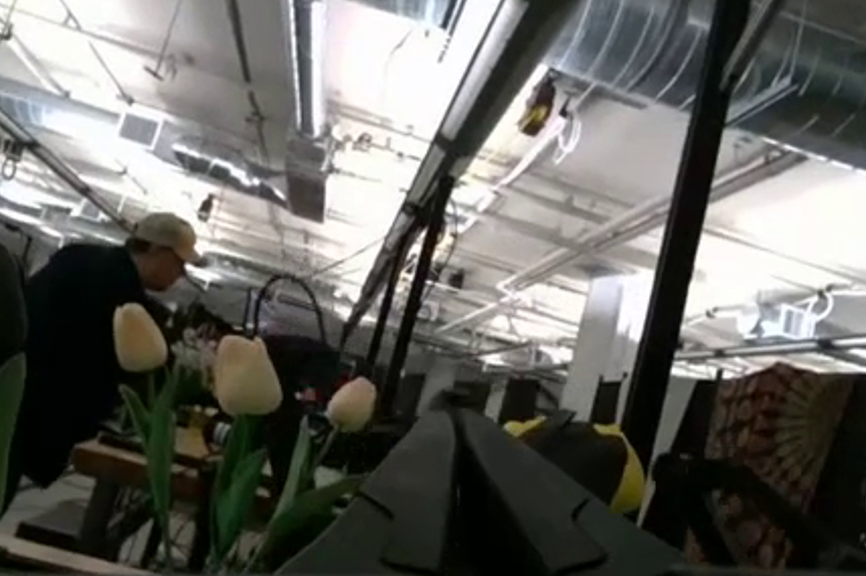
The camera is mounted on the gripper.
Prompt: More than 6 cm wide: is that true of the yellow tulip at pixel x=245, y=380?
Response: no

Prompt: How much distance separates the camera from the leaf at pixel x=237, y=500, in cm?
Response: 38.7 cm

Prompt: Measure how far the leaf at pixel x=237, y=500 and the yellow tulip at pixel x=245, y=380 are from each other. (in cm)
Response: 7.7 cm

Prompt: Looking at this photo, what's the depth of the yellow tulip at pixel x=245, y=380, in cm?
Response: 36.3 cm

